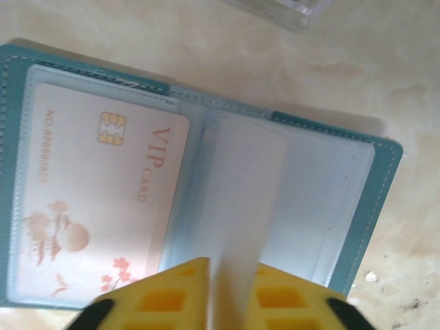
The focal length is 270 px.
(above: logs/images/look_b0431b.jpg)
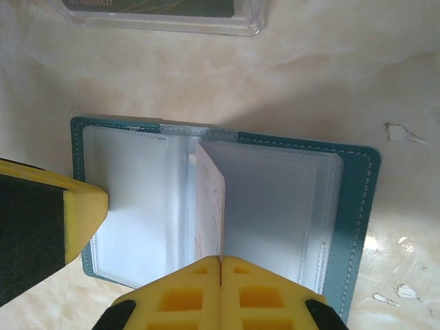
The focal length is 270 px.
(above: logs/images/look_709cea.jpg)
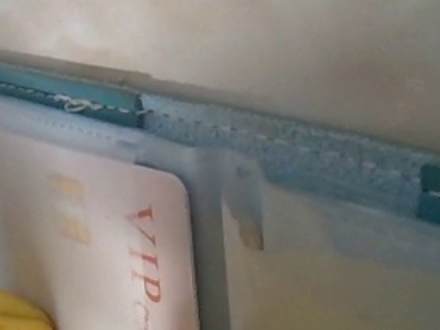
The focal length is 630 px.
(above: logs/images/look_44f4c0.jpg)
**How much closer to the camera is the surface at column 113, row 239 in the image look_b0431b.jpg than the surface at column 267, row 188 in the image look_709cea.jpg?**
0.9 inches

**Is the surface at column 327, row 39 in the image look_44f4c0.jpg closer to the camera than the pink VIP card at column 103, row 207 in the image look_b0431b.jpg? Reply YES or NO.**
YES

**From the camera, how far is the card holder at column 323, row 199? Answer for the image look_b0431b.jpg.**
5.0 inches

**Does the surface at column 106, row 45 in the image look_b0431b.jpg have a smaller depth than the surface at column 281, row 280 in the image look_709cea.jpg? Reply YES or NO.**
NO

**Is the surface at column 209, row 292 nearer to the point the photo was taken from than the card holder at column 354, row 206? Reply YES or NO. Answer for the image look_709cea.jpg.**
YES

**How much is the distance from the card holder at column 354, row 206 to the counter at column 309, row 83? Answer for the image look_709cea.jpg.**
2.3 inches

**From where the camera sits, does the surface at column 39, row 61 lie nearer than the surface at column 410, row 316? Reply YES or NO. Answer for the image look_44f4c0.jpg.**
NO

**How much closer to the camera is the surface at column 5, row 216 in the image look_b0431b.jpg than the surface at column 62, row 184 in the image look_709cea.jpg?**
1.1 inches

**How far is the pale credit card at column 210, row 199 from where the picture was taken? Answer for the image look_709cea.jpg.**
4.8 inches

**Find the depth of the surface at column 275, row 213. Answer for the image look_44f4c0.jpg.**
3.1 inches

